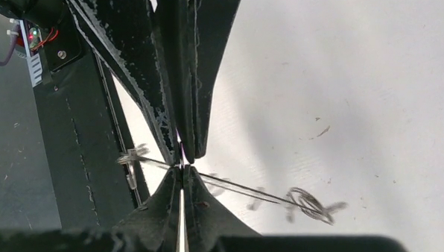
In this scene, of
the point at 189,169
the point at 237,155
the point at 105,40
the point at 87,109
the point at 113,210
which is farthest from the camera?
the point at 87,109

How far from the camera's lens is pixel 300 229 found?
1.217ft

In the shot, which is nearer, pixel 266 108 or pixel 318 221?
pixel 318 221

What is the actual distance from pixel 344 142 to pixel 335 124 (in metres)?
0.022

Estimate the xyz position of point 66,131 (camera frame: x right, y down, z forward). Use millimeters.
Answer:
(-246, 9, 482)

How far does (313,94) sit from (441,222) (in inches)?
7.06

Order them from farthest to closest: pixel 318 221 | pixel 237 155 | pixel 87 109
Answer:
1. pixel 87 109
2. pixel 237 155
3. pixel 318 221

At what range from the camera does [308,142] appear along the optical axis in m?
0.385

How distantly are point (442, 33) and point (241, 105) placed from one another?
22.3 centimetres

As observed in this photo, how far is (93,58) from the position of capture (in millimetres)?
490

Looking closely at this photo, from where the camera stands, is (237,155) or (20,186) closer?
(237,155)

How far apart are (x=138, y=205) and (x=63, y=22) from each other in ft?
1.078

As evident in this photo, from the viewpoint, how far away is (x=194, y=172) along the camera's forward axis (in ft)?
0.427

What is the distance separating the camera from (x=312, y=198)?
1.224 ft

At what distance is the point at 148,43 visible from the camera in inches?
3.78

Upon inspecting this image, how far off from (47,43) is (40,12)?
54mm

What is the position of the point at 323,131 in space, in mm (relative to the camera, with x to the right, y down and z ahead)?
(115, 7, 382)

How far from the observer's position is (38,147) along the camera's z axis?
0.493 m

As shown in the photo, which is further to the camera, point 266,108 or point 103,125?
point 103,125

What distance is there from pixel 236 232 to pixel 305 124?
329mm

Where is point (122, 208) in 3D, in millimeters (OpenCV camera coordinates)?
(-140, 115, 436)

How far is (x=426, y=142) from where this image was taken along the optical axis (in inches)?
13.94

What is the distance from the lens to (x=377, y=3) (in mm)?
391
